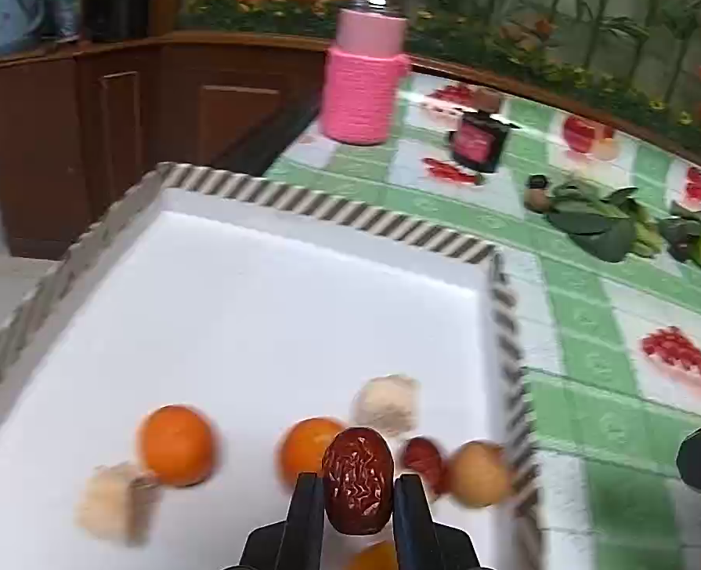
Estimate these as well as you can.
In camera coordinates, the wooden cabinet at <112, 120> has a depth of 49 inches.
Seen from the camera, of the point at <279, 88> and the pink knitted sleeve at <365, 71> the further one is the point at <279, 88>.
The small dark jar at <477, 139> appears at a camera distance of 20 inches.
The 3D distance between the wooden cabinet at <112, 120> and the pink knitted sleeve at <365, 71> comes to 44 inches.
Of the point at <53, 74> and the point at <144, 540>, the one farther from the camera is the point at <53, 74>.
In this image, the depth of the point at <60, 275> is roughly 8 inches.
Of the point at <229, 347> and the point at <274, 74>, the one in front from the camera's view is the point at <229, 347>.
